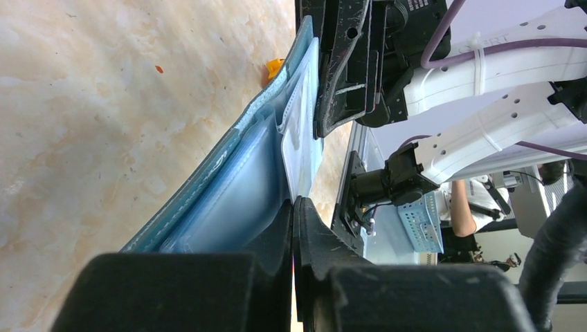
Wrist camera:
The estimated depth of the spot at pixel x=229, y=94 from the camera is 31.9 cm.
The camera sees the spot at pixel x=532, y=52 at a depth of 30.7 cm.
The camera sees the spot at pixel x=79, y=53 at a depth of 19.0 cm.
